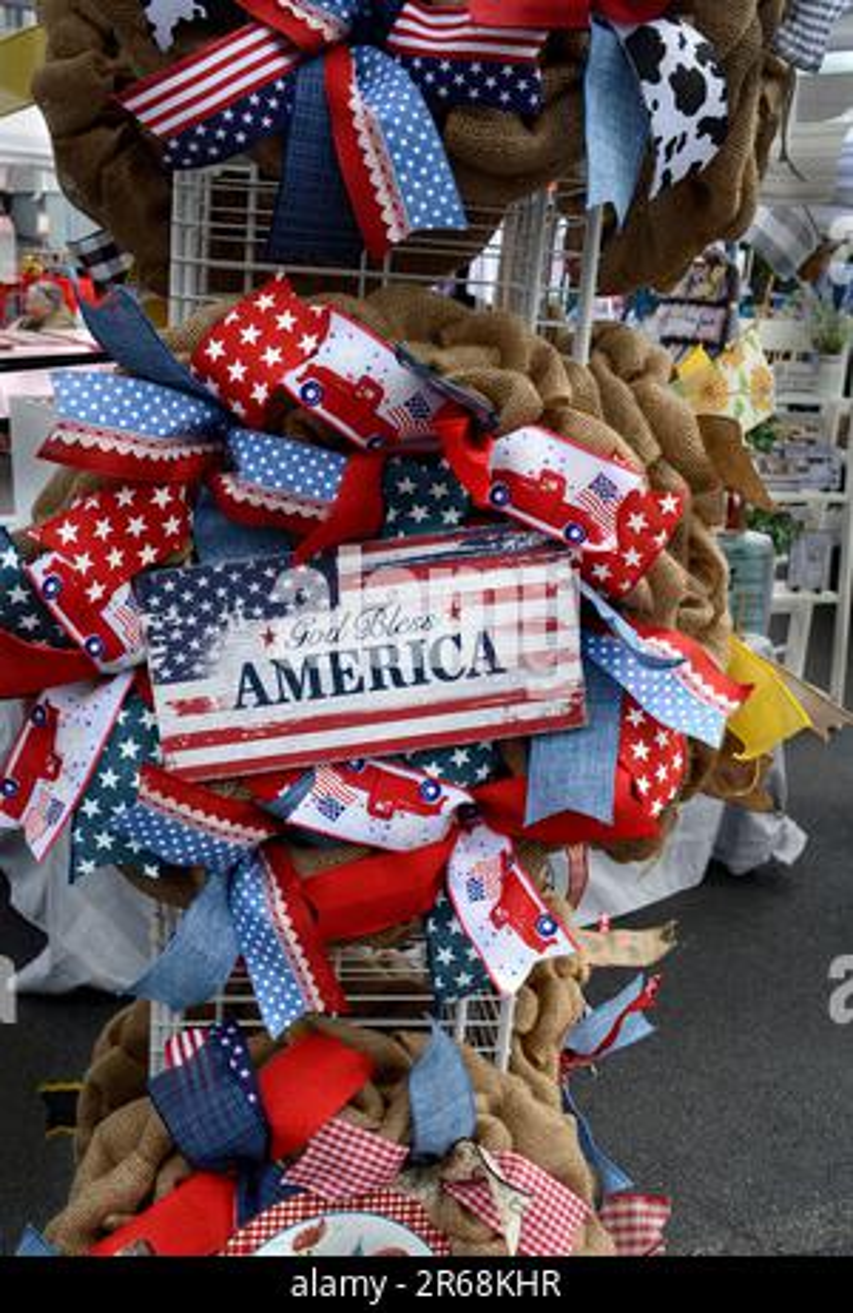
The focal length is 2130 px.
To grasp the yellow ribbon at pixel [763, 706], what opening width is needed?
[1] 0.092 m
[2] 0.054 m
[2] 0.054 m
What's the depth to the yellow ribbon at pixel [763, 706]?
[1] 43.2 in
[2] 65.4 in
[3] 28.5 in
[2] 65.4 in
